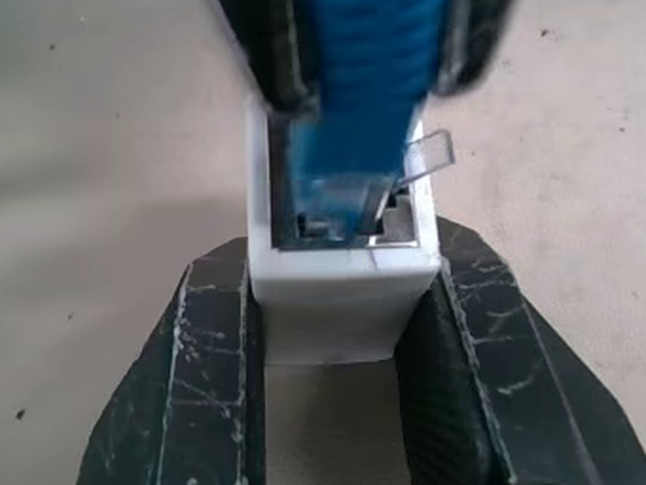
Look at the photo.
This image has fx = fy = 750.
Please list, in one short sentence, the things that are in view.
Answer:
The photo shows a white boxy piece with an opening, a blue part with a clear plastic tab, dark gripper fingers, and a pale surface.
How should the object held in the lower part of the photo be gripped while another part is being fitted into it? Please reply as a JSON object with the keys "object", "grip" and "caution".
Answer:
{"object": "white boxy piece", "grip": "Hold it firmly by its two opposite outer sides.", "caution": "Keep the opening clear and avoid squeezing hard enough to deform it."}
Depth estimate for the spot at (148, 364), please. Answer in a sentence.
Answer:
The distance from the camera to the spot at (148, 364) is 0.07 metres.
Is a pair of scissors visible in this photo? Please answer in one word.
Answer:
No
